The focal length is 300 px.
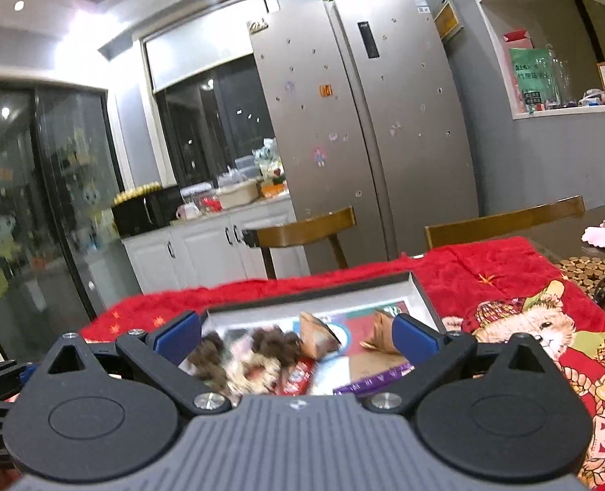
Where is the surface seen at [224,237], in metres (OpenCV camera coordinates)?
(-0.497, -0.050, 1.904)

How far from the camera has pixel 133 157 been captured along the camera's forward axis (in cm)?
221.3

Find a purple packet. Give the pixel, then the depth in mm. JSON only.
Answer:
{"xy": [374, 379], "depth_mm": 264}

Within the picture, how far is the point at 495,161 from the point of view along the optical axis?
3.793ft

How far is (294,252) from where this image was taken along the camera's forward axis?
6.164ft

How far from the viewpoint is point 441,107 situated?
1.227 m

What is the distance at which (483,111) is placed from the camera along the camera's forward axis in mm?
1130

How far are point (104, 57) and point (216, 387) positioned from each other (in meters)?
2.955

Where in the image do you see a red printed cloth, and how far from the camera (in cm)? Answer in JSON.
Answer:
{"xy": [506, 275], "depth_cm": 37.1}

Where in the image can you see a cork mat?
(588, 273)

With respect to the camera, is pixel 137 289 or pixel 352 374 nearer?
pixel 352 374

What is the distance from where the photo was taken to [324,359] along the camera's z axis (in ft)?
1.091

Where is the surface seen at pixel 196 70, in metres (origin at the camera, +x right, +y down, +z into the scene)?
(-0.829, -1.373, 1.996)

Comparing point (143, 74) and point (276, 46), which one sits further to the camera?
point (143, 74)

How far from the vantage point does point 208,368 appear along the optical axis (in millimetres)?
334

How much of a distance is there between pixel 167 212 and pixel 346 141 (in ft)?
4.521

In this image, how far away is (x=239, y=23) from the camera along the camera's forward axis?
6.074ft

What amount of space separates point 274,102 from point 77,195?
1572 millimetres

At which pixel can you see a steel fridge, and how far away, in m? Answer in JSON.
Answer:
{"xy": [364, 125], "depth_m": 1.299}

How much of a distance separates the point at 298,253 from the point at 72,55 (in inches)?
93.93

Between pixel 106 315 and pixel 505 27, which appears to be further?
pixel 505 27
